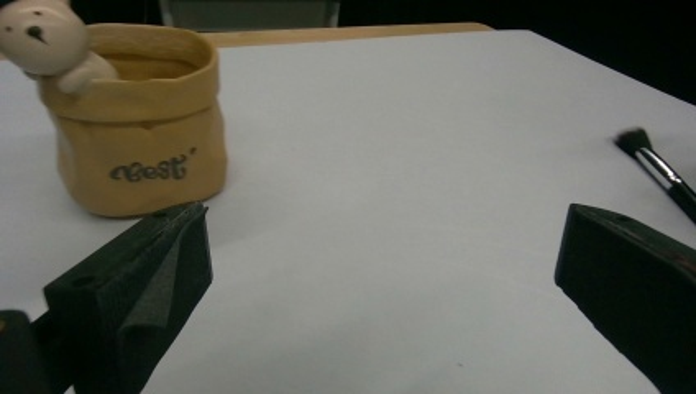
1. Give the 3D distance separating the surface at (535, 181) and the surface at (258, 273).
Best guess: 219 mm.
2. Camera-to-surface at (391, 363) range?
About 155 mm from the camera.
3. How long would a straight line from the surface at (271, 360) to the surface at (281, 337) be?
10 mm or so.
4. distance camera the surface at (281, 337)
156 mm, roughly.
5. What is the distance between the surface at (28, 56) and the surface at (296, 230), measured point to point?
The distance is about 132 mm.
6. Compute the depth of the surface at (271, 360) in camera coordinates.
Approximately 149 mm.
